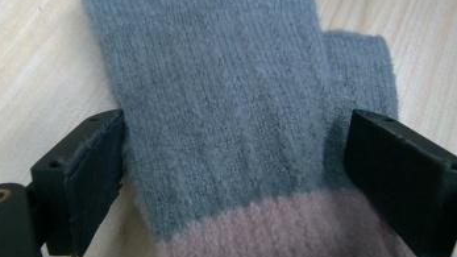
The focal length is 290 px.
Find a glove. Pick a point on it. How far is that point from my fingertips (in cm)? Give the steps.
Where the fingertips would meet: pixel (236, 124), depth ≈ 11.2 cm
Glove: pixel (221, 82), depth ≈ 9.3 cm
Ahead = object depth - fingertip depth = 9.3 - 11.2 = -1.9 cm
Right of the fingertips ≈ -0.7 cm
Down from the fingertips ≈ -1.5 cm
Distance = sqrt(ahead^2 + right^2 + down^2) = sqrt((-1.9)^2 + (-0.7)^2 + (-1.5)^2) = 2.5 cm
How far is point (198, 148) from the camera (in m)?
0.087
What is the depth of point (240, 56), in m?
0.096
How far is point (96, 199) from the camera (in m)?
0.072
